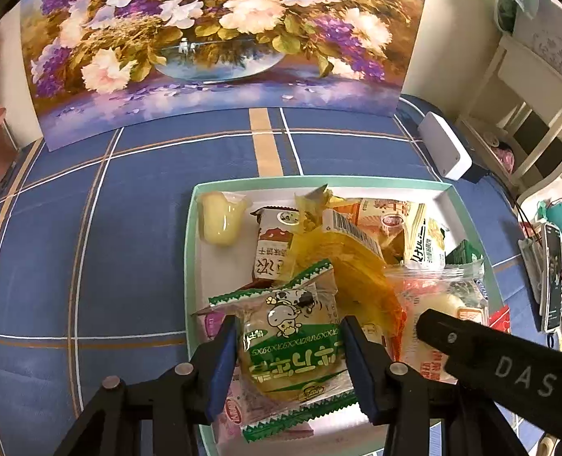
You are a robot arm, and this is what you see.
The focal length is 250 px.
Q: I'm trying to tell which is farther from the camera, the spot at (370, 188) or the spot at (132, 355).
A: The spot at (370, 188)
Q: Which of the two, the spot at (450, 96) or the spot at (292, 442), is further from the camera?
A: The spot at (450, 96)
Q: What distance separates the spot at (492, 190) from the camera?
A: 32.4 cm
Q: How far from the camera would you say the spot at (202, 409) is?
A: 5.6 cm
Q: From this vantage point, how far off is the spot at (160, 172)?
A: 25.7 cm
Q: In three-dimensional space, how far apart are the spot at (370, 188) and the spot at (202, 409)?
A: 24.5 cm
